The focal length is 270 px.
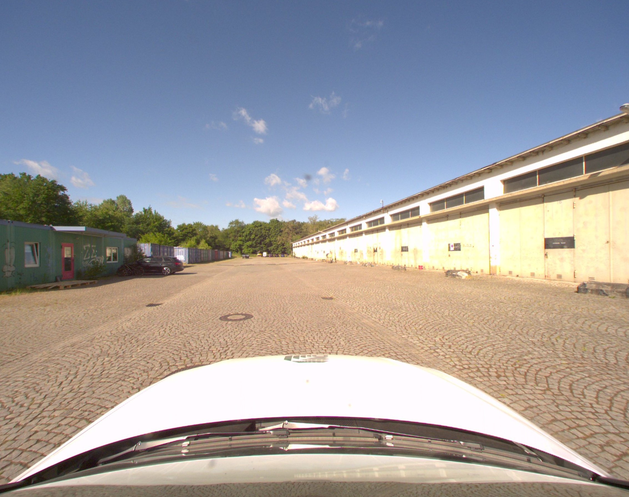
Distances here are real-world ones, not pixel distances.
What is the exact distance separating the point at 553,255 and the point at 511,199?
3.27 metres

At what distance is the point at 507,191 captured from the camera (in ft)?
46.7

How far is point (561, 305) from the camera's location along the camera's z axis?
274 inches

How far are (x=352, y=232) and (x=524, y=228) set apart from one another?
2274 cm

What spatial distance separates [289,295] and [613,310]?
27.4 ft

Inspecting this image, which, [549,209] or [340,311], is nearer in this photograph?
[340,311]

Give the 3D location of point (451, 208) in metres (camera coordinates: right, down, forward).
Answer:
(8.39, -2.40, 16.98)

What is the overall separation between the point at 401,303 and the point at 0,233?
1586 centimetres

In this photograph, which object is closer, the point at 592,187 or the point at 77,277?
the point at 592,187

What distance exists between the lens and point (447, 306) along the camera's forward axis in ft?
24.0

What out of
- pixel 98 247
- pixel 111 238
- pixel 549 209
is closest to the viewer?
pixel 549 209

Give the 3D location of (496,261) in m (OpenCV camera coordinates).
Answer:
(9.30, 0.69, 14.27)

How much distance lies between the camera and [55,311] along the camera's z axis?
7.23m

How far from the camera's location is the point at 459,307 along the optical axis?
23.6 ft

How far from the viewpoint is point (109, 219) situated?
56.2 meters

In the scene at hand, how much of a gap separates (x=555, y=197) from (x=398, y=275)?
300 inches

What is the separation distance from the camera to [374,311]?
7.14m

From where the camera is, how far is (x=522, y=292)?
9107 mm

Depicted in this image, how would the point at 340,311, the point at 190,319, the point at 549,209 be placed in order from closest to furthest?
1. the point at 190,319
2. the point at 340,311
3. the point at 549,209

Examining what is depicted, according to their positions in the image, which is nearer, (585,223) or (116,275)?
(585,223)

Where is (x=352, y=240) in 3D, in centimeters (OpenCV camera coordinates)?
(499, -110, 3658)

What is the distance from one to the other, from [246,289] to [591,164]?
45.9ft

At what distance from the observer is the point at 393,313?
6.77m
